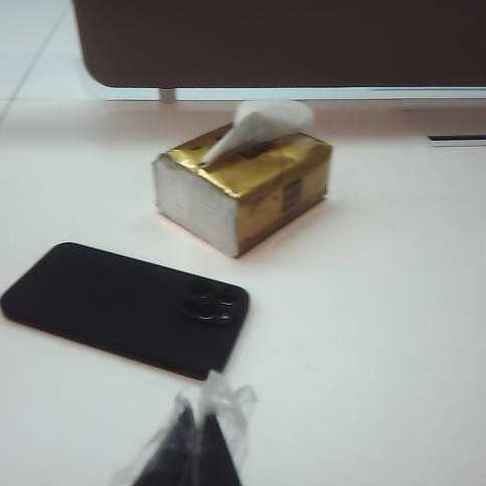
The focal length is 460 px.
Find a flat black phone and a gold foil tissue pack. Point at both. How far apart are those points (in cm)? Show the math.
Flat black phone: pixel (124, 306), depth ~ 31.6 cm
Gold foil tissue pack: pixel (243, 187), depth ~ 35.2 cm
Difference in the image plane ~ 11.9 cm
Depth difference = 35.2 - 31.6 = 3.6 cm
Total distance = sqrt(difference in the image plane**2 + depth difference**2) = sqrt(11.9**2 + 3.6**2) = 12.4 cm
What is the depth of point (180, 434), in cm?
8.7
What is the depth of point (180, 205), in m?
0.392
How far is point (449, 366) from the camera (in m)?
0.302
